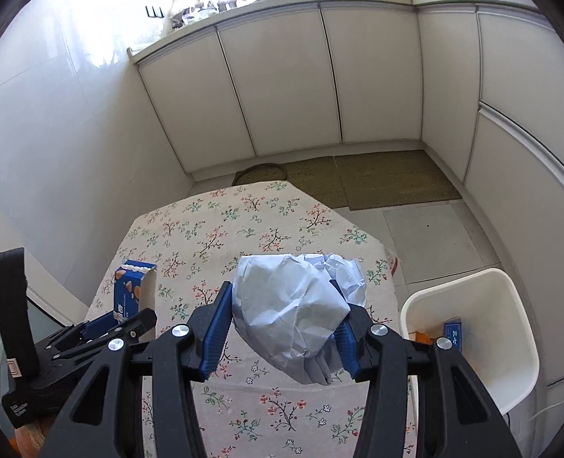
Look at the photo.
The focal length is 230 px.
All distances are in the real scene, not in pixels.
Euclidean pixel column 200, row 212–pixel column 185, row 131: 0.672 m.
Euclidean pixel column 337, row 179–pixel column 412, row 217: 0.358 m.
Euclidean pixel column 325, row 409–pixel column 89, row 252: 0.725 m.
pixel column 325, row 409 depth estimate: 0.197 m.
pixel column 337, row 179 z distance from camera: 0.926 m.
